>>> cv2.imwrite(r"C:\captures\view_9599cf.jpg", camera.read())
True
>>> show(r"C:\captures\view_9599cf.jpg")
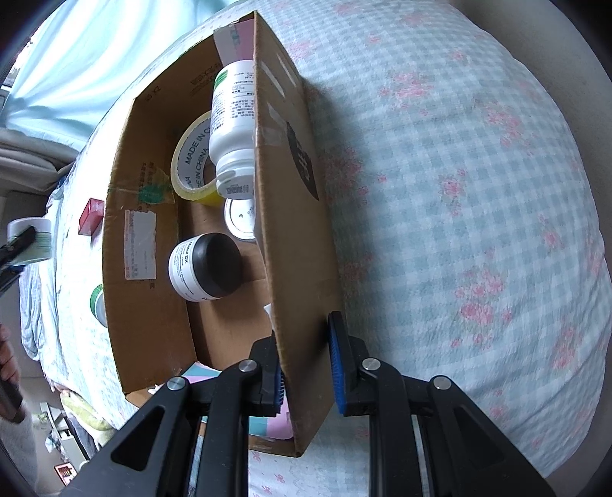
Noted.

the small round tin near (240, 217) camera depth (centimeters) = 23.7
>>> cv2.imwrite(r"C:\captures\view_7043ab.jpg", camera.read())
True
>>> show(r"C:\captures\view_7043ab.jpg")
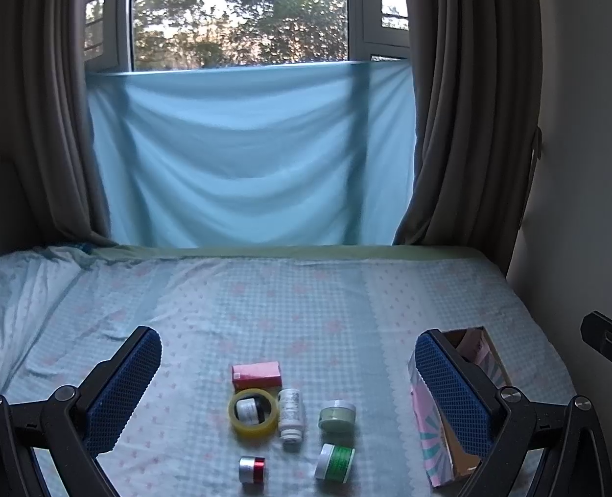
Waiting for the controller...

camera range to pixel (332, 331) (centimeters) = 75.2
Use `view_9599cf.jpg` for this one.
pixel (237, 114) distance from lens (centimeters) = 17.2
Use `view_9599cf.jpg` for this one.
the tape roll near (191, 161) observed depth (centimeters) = 29.8
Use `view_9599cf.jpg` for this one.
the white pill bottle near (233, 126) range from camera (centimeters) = 17.1
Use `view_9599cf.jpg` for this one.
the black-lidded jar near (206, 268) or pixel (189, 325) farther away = pixel (189, 325)
